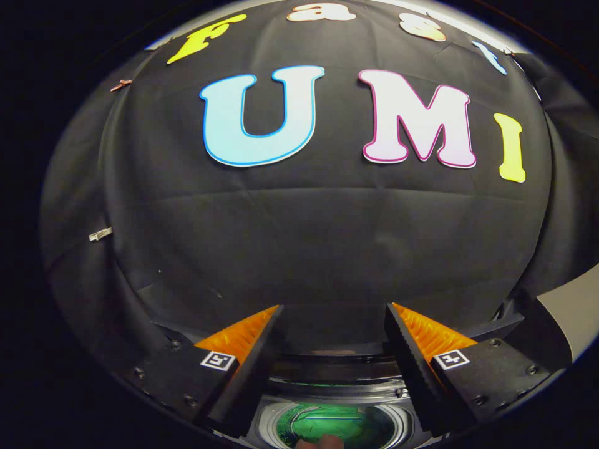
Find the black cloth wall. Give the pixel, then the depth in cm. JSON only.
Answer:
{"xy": [333, 236], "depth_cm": 50.3}

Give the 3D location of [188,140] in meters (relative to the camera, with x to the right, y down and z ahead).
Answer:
(-0.305, -0.252, 0.436)

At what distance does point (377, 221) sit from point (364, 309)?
13.30 inches

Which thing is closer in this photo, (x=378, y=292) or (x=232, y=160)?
(x=232, y=160)

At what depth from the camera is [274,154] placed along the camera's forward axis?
444 mm

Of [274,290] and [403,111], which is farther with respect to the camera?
[274,290]

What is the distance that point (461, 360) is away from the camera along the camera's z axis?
0.152 feet

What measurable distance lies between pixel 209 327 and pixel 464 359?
0.828m

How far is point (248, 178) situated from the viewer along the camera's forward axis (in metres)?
0.464

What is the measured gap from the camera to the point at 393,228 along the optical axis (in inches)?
19.32

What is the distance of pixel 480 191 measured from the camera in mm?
437

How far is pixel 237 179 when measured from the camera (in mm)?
465

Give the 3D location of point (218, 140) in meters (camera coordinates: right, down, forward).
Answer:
(-0.209, -0.235, 0.435)

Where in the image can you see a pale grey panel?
(583, 305)

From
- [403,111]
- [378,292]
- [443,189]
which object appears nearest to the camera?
[403,111]

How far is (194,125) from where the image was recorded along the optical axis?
0.423 metres

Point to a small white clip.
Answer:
[100, 234]

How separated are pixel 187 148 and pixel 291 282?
503 millimetres

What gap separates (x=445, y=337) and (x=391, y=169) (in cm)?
45.4

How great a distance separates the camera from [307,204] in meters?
0.479
